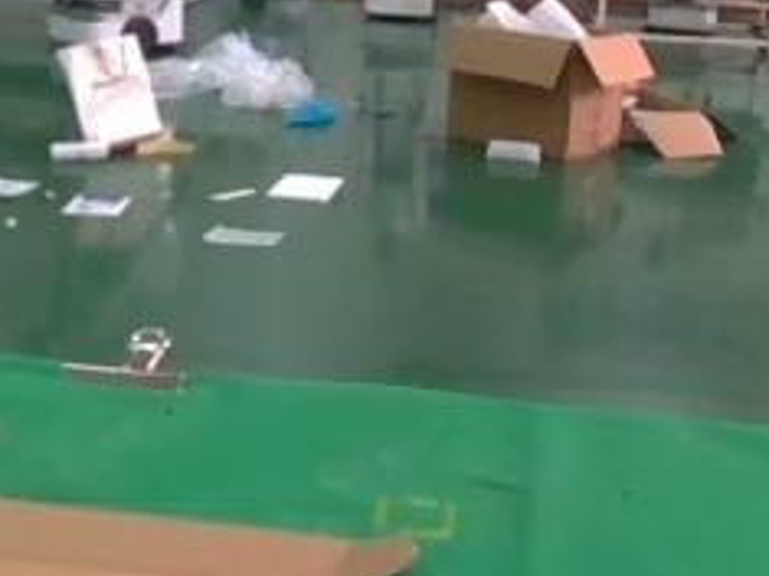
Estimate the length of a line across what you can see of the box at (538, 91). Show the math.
True size ≈ 57.5 cm
Endpoints: (449, 82), (624, 101)
Size in the image = √((624 − 449)² + (101 − 82)²) = 176 px
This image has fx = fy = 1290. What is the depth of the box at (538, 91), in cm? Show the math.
Distance from the camera = focal length × true size / size in the image = 1290 × 57.5 / 176 = 421.4 cm
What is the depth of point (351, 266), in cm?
317.5
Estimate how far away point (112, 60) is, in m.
3.836
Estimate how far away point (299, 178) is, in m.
3.747
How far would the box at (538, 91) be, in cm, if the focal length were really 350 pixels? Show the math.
Distance from the camera = focal length × true size / size in the image = 350 × 57.5 / 176 = 114.3 cm
